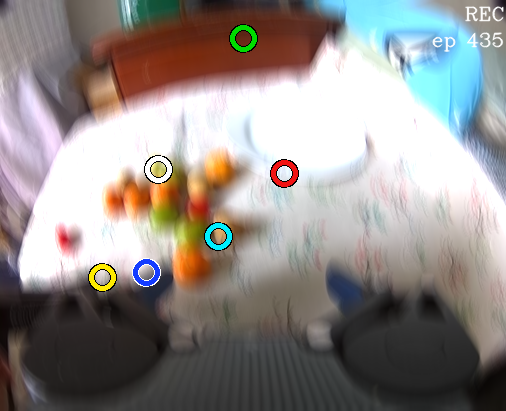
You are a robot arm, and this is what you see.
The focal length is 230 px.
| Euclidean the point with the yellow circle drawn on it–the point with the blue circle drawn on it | 5.4 cm |
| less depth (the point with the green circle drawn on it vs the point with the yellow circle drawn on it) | The point with the yellow circle drawn on it |
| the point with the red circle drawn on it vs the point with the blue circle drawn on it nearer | The point with the blue circle drawn on it |
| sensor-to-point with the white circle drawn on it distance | 27.1 cm |
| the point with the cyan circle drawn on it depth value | 21.2 cm |
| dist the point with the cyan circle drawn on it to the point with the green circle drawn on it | 37.3 cm |
